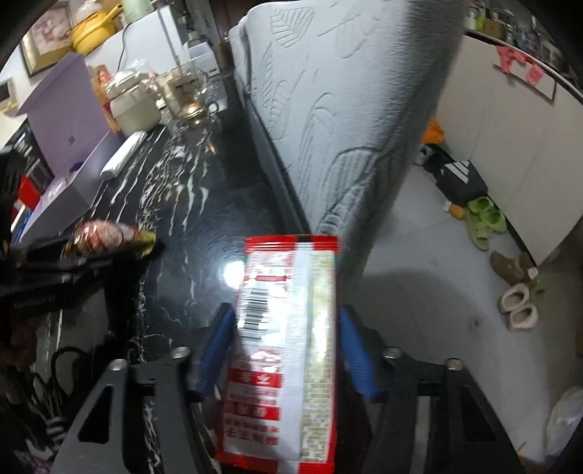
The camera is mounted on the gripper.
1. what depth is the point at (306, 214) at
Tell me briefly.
Roughly 242 mm.
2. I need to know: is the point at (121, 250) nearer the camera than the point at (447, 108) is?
yes
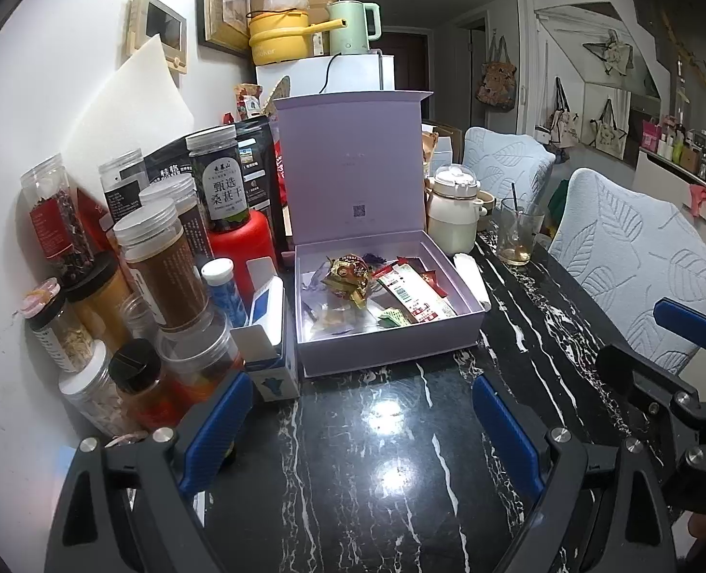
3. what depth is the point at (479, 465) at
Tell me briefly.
Roughly 228 mm.
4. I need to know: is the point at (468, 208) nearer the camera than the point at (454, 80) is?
yes
